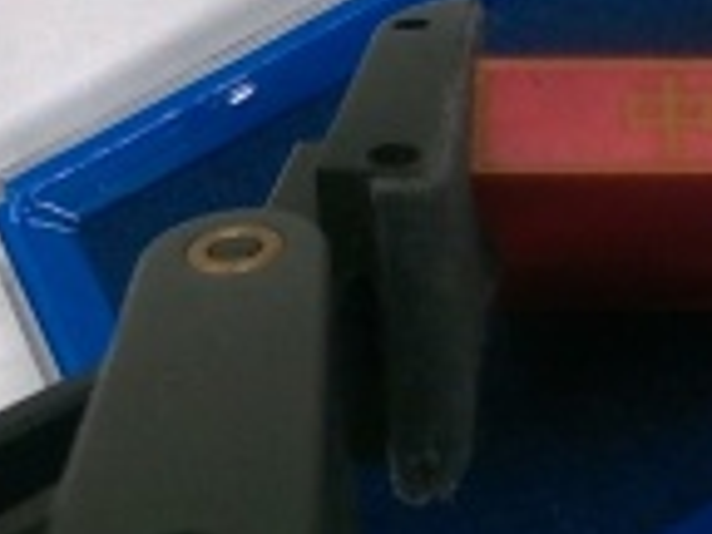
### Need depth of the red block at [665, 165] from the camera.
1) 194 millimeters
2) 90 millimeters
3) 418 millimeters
2)

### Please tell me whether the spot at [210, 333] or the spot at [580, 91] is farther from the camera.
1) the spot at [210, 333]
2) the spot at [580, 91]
2)

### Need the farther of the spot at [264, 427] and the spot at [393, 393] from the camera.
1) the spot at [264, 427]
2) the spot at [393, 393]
2)

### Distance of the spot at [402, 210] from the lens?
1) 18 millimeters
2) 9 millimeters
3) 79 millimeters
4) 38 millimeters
3)

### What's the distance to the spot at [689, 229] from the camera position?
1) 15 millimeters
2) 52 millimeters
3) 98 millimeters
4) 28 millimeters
3)

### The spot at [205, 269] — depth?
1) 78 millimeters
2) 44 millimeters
1)

